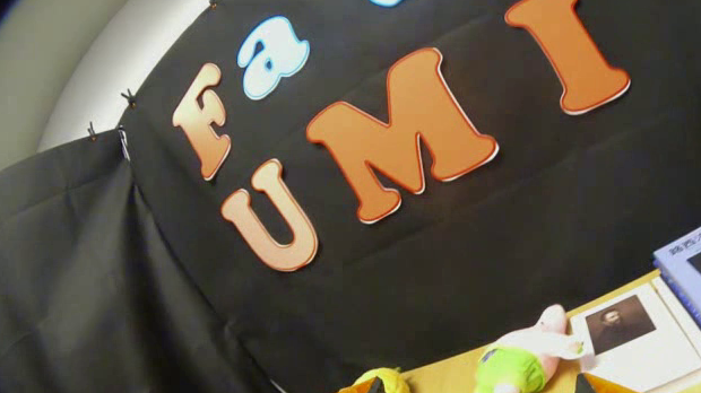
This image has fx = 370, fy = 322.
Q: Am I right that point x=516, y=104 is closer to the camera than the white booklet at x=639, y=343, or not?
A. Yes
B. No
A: B.
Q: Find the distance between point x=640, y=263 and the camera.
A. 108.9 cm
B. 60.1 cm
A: B.
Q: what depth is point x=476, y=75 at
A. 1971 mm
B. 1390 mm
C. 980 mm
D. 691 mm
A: D.
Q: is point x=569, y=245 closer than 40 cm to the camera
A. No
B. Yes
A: A.
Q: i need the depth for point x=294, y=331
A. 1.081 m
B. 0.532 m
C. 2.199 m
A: A.
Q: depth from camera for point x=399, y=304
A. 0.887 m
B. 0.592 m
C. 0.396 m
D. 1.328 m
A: A.
